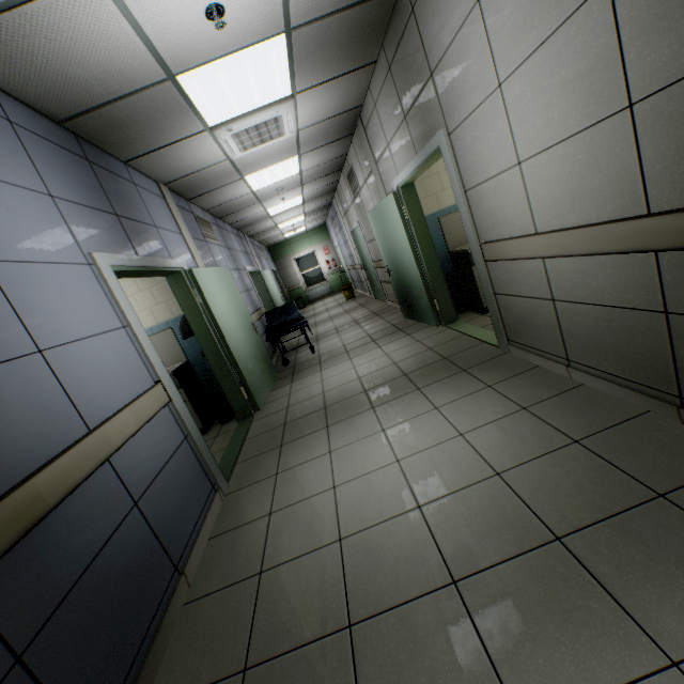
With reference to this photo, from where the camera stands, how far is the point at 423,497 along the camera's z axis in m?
2.06

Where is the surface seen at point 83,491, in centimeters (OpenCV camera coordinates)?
(-127, 73, 168)

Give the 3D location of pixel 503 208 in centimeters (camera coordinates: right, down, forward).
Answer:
(125, -102, 263)

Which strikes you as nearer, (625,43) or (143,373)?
(625,43)

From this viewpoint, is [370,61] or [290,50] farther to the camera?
[370,61]

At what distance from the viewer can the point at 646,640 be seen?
1107 mm

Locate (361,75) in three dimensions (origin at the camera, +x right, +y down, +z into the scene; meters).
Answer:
(0.23, -3.04, 3.90)

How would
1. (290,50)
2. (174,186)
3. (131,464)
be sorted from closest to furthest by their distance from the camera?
(131,464)
(290,50)
(174,186)

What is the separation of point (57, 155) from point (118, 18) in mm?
1097

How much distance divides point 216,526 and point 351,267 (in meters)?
11.3

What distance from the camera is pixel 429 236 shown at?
188 inches

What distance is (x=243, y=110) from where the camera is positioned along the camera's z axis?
11.9 ft

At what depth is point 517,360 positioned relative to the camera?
3.23 m

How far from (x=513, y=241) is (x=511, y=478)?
5.61 feet

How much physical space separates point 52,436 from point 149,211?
10.2 ft

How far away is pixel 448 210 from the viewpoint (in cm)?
510

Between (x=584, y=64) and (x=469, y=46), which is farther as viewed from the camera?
(x=469, y=46)

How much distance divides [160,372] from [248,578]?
1.63 m

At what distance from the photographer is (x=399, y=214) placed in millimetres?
4770

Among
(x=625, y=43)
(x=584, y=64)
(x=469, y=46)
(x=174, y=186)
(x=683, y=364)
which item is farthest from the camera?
(x=174, y=186)

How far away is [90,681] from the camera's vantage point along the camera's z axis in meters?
1.37

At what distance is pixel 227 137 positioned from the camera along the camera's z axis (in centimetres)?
395

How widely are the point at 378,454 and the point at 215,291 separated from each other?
10.7ft
